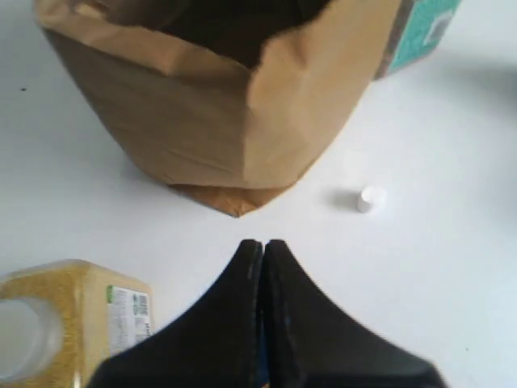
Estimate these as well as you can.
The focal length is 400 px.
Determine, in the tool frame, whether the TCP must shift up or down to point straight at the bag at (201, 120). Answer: up
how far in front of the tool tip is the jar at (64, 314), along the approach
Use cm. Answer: 7.3 centimeters
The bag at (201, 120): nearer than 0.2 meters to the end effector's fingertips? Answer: yes
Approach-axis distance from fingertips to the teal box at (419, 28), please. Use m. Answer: 0.276 meters
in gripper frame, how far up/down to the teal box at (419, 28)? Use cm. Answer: up by 7.3 centimeters
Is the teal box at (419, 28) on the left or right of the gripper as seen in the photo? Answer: right
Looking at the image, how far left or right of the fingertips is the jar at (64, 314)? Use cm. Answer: left by 10.2 centimeters
